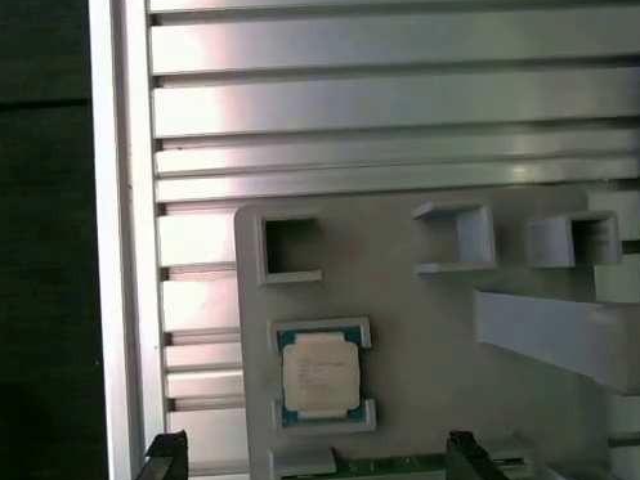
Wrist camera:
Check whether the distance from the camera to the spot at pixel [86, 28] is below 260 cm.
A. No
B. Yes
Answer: B
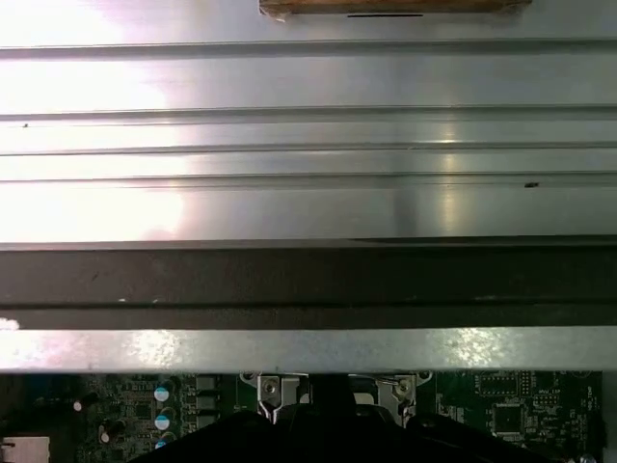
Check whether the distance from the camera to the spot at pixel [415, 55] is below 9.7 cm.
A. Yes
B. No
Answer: B
